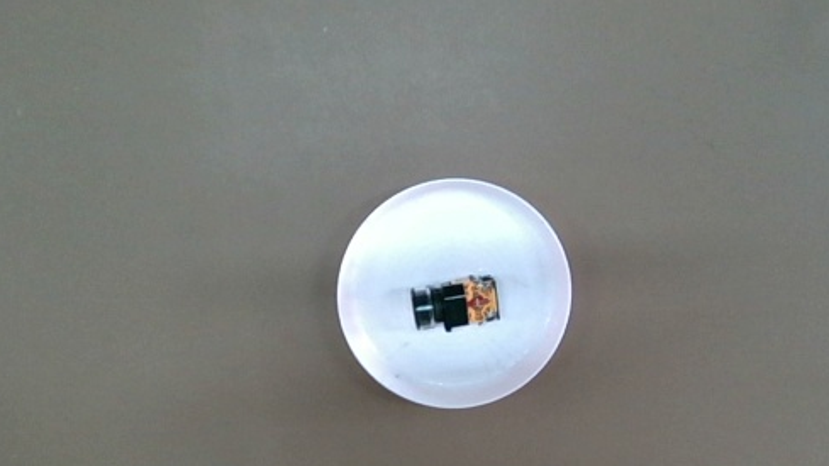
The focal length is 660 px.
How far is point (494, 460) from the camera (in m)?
0.57
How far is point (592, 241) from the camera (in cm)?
52.7
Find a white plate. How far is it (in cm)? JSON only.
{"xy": [446, 229], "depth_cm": 52.0}
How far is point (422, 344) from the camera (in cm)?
54.1
